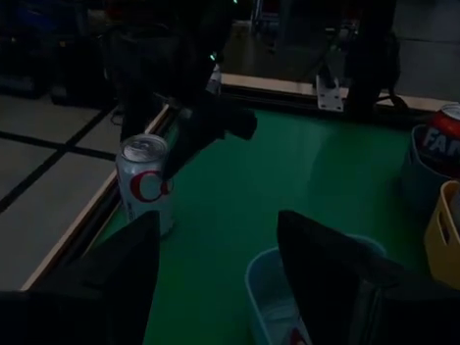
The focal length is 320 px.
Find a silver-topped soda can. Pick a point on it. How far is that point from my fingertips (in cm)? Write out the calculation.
Where the fingertips would meet: pixel (216, 227), depth ≈ 11.0 cm
Silver-topped soda can: pixel (143, 188), depth ≈ 34.5 cm
Ahead = object depth − fingertip depth = 34.5 − 11.0 = 23.5 cm
Right of the fingertips ≈ -5.7 cm
Down from the fingertips ≈ -0.1 cm
Total distance = √(ahead² + right² + down²) = √(23.5² + (-5.7)² + (-0.1)²) = 24.2 cm
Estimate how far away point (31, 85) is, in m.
2.597
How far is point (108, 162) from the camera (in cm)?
192.1
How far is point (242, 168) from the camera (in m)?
0.523
